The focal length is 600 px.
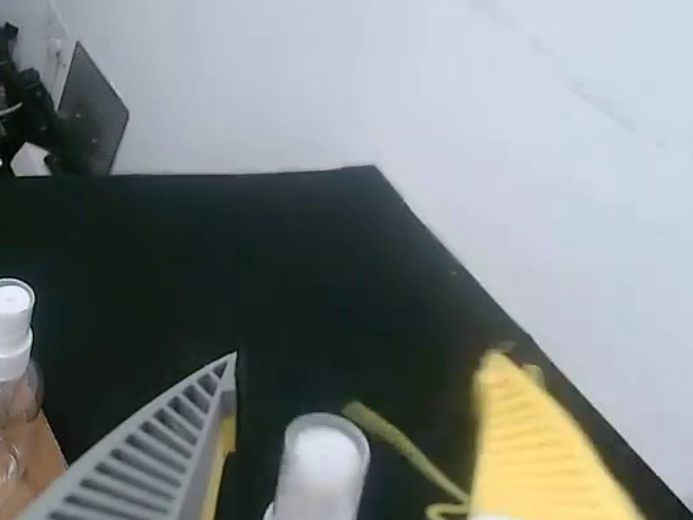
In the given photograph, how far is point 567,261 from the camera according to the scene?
60.9 centimetres

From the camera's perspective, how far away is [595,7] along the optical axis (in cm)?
56.3

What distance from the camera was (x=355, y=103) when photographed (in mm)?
780

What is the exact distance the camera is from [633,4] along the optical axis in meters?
0.54

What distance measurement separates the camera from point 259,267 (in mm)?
543

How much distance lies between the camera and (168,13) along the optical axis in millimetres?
1056

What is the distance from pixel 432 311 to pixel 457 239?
121 mm

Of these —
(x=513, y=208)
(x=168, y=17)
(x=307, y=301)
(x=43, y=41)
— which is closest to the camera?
(x=307, y=301)

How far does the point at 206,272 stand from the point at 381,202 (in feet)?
0.93

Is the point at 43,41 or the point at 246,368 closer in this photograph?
the point at 246,368

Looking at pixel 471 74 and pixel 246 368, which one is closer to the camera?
pixel 246 368

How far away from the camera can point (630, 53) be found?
1.791ft

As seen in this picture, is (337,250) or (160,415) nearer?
(160,415)

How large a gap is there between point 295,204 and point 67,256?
0.855ft

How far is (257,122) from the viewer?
92.1 cm

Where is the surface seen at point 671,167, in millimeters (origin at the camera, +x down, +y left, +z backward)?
(-79, -277, -533)

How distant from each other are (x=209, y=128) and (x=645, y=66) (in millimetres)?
685

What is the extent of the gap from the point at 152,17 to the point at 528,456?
3.858 feet

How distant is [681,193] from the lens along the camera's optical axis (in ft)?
1.73

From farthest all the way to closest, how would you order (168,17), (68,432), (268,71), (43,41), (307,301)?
(43,41), (168,17), (268,71), (307,301), (68,432)

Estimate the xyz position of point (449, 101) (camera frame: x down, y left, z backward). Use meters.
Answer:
(-0.178, -0.115, -0.682)

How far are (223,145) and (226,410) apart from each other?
922mm

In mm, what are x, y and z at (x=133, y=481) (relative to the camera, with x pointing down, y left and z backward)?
(32, 31, -86)
